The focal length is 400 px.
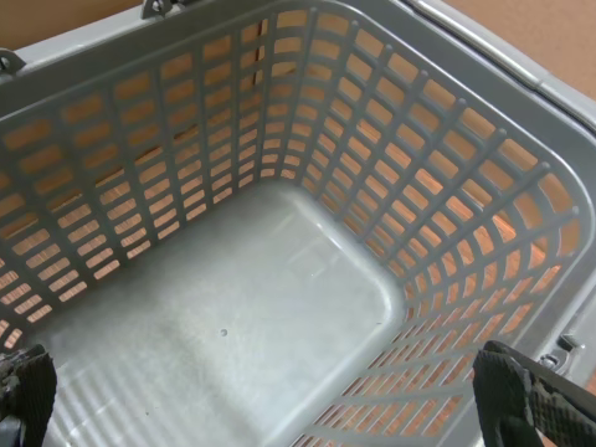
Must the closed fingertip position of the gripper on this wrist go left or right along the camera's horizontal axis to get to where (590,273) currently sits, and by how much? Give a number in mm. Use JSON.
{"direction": "right", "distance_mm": 153}

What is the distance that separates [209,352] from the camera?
0.387 m

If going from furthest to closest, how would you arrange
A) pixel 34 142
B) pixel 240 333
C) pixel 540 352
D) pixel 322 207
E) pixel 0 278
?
pixel 322 207 → pixel 240 333 → pixel 0 278 → pixel 34 142 → pixel 540 352

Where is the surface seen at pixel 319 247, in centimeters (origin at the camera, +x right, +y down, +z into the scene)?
(2.4, 2.8, 46.3)

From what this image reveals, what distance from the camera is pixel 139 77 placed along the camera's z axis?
0.278 m

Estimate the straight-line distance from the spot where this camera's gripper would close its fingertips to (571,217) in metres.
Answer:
0.239

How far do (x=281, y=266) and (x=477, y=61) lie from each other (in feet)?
0.884

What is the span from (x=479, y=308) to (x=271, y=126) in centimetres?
26.0

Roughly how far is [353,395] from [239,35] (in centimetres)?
30.7

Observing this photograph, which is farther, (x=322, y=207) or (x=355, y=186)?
(x=322, y=207)

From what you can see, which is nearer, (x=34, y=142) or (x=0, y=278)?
(x=34, y=142)

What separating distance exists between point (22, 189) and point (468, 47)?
0.312 metres

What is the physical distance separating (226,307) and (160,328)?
0.224ft

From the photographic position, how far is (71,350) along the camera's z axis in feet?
1.194

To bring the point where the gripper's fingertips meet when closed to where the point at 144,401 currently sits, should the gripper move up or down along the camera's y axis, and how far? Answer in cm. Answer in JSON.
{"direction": "down", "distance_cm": 12.9}

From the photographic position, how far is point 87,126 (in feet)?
0.881

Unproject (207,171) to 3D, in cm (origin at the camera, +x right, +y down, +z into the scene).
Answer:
(-9.1, -5.2, 40.2)

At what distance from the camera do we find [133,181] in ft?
1.101

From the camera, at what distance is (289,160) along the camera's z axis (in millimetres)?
471

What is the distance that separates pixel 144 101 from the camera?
29.0 cm

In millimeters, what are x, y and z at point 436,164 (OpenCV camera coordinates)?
(113, -49, 342)

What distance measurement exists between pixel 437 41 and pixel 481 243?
6.31 inches

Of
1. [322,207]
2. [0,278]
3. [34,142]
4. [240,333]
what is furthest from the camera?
[322,207]

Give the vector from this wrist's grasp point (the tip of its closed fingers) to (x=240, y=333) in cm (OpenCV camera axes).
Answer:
(-5.0, 7.6, 30.6)

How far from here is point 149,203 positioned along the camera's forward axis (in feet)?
1.212

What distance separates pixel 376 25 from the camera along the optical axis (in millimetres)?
299
